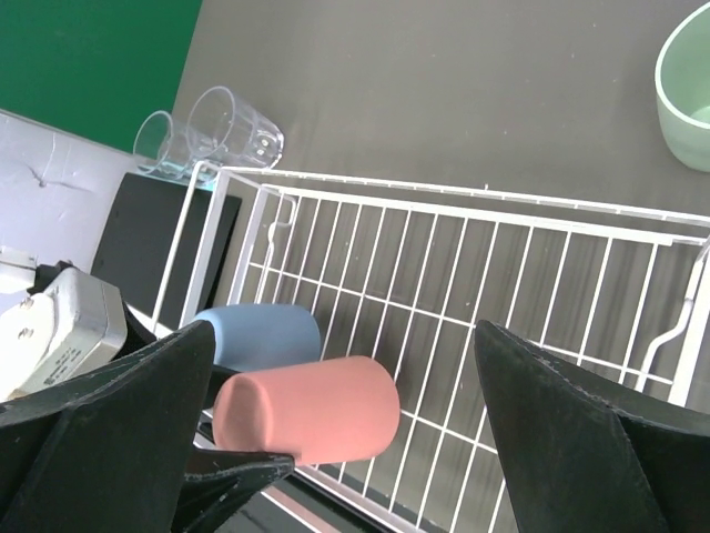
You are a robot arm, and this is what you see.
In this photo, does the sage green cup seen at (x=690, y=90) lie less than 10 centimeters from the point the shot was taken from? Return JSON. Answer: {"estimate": false}
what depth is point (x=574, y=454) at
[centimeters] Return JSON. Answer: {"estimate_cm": 8.4}
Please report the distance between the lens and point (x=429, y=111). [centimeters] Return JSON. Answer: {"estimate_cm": 43.6}
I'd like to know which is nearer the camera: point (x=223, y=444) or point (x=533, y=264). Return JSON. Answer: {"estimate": "point (x=223, y=444)"}
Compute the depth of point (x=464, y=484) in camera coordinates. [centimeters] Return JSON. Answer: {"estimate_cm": 36.4}
